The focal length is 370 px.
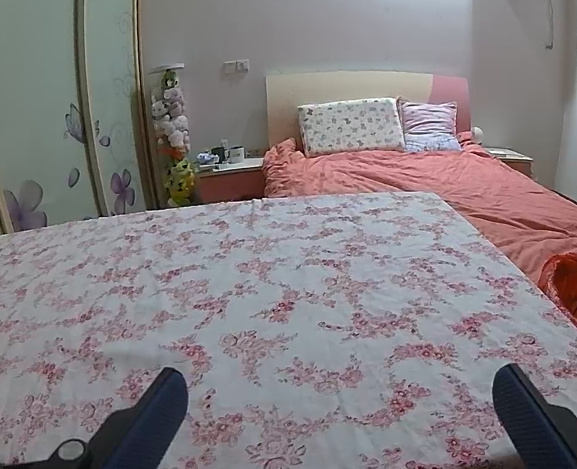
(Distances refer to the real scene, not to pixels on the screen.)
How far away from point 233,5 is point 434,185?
1790 mm

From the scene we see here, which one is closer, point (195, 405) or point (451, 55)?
point (195, 405)

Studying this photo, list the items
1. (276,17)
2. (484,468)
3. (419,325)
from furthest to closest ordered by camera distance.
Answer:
(276,17), (419,325), (484,468)

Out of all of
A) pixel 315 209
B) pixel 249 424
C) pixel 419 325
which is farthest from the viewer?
pixel 315 209

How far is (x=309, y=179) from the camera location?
5.818 feet

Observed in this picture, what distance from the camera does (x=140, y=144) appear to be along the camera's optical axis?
7.645 ft

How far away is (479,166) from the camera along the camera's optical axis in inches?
75.93

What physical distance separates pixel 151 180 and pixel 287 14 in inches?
57.42

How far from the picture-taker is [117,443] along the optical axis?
0.073m

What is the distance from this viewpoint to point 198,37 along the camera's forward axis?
2.230 metres

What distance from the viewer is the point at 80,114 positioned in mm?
1545

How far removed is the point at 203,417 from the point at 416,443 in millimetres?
155

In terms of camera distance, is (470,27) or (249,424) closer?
(249,424)

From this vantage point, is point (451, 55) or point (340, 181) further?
point (451, 55)

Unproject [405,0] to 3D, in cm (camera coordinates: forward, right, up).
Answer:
(219.1, 75.7, 171.1)

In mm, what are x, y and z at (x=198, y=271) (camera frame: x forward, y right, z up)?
(462, -115, -46)

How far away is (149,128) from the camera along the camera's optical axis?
2.370 metres

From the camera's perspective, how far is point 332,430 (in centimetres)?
22.9

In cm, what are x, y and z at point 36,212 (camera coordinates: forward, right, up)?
(118.3, -97.1, 11.0)

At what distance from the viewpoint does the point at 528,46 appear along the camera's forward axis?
230.5 centimetres

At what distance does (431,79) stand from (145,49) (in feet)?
6.617

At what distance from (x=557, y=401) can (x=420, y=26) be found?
2.732 m

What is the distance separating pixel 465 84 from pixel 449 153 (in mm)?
668
